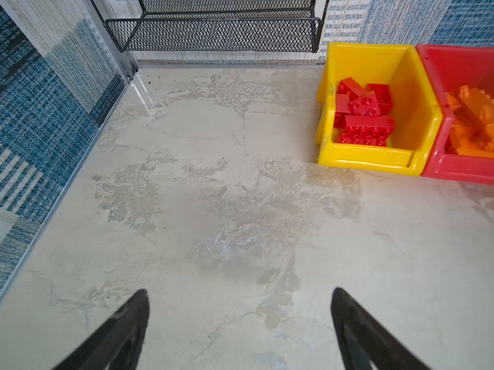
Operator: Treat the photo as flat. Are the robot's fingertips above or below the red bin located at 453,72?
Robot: below
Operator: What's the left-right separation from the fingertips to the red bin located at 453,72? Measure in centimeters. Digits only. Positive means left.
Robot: -32.2
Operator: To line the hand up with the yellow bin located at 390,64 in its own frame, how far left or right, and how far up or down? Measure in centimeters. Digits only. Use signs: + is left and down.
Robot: (-23.3, -9.1)
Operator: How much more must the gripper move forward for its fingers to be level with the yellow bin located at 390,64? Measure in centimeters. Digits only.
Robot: 28.8
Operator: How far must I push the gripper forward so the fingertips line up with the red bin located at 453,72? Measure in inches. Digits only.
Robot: 10.8
